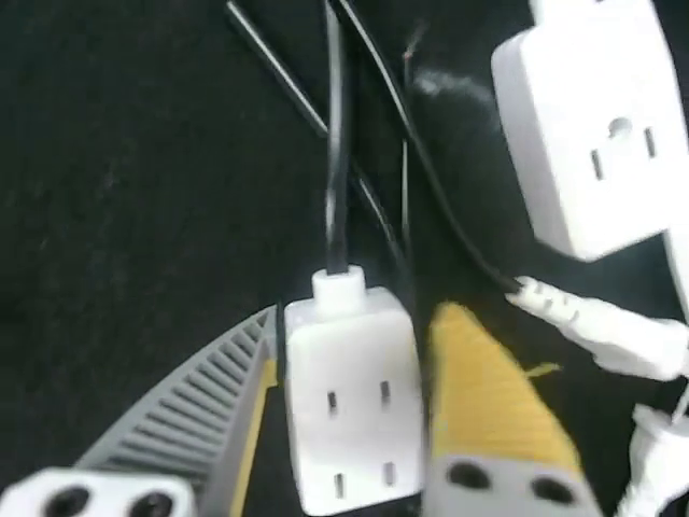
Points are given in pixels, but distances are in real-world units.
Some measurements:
Query: How far is the spot at pixel (309, 145) located from the spot at pixel (626, 235)? Use a full sentence.
Result: The actual distance between the spot at pixel (309, 145) and the spot at pixel (626, 235) is close to 7.2 cm.
Query: Could you tell me how far apart the spot at pixel (146, 320) and the spot at pixel (632, 422) really are? Use a full sentence.
Result: Measured point to point, the spot at pixel (146, 320) and the spot at pixel (632, 422) are 13.6 cm apart.
Query: The spot at pixel (236, 182) is how far from the camera? Use a full sentence.
Result: The scene depth at the spot at pixel (236, 182) is 10.9 cm.
Query: how far away is the spot at pixel (236, 182) from the spot at pixel (446, 246)
Use a full sentence.
Result: The segment joining the spot at pixel (446, 246) and the spot at pixel (236, 182) has a length of 5.3 cm.
Query: Who's closer to the camera, the spot at pixel (632, 422) or the spot at pixel (146, 320)? Use a full sentence.
Result: The spot at pixel (632, 422) and the spot at pixel (146, 320) differ in depth, and the closer of them is the spot at pixel (146, 320).
